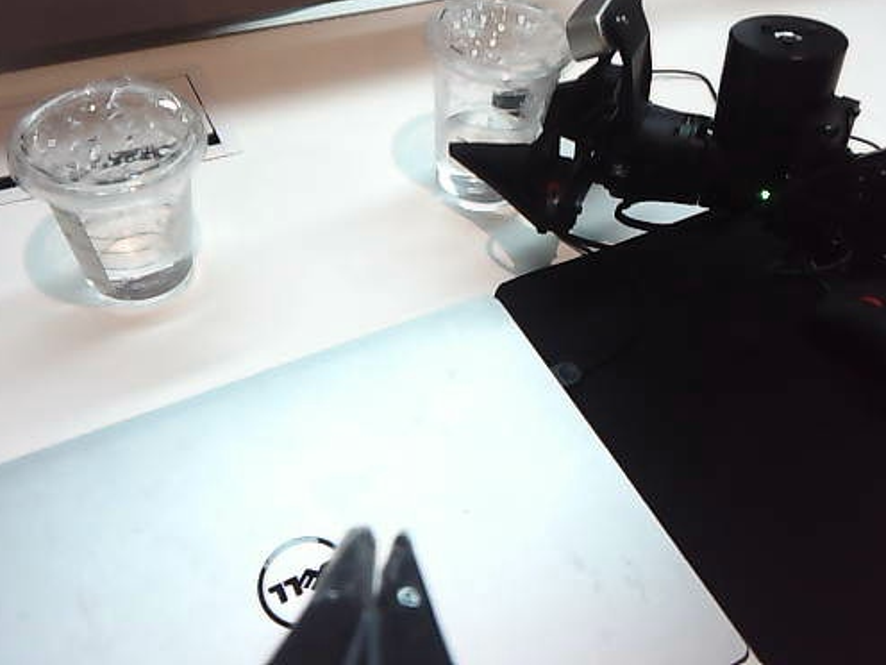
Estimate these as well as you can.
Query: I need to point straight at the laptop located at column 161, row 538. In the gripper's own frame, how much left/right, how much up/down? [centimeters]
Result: left: 12.7 / down: 21.8
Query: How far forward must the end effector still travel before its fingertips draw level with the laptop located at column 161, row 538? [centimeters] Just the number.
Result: 19.0
